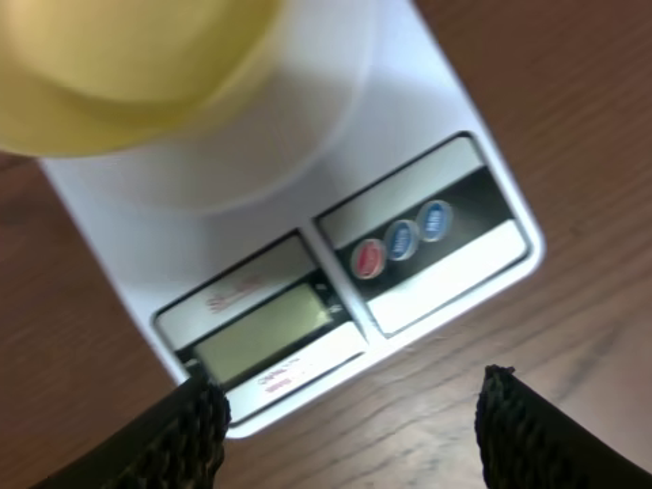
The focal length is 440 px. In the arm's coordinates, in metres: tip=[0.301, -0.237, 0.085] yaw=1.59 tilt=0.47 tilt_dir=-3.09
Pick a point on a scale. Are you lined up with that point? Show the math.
Scale: at (284, 284)
Where the gripper would land: (355, 334)
Offset right in the image: about -0.027 m
Offset up in the image: about 0.020 m
Image right, in the arm's axes = (cos(yaw), sin(yaw)) = (cos(1.59), sin(1.59)) = (-0.019, 1.000)
Image up, in the arm's axes = (-sin(yaw), cos(yaw)) = (-1.000, -0.019)
Move = offset right * image right + offset up * image up = -0.027 * (-0.019, 1.000) + 0.020 * (-1.000, -0.019) = (-0.019, -0.027) m
New position = tip + move = (0.301, -0.237) + (-0.019, -0.027) = (0.282, -0.264) m
Length of the move = sqrt((-0.019)^2 + (-0.027)^2) = 0.033 m
Lined up (within 0.02 m)? 0.033 >= 0.02, so no
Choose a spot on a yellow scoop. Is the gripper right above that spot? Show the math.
Yellow scoop: at (57, 76)
Where the gripper would land: (355, 334)
Offset right in the image: about -0.097 m
Offset up in the image: about 0.089 m
Image right, in the arm's axes = (cos(yaw), sin(yaw)) = (cos(1.59), sin(1.59)) = (-0.019, 1.000)
Image up, in the arm's axes = (-sin(yaw), cos(yaw)) = (-1.000, -0.019)
Move = offset right * image right + offset up * image up = -0.097 * (-0.019, 1.000) + 0.089 * (-1.000, -0.019) = (-0.087, -0.099) m
New position = tip + move = (0.301, -0.237) + (-0.087, -0.099) = (0.214, -0.336) m
Length of the move = sqrt((-0.087)^2 + (-0.099)^2) = 0.132 m
Lined up (within 0.02 m)? 0.132 >= 0.02, so no
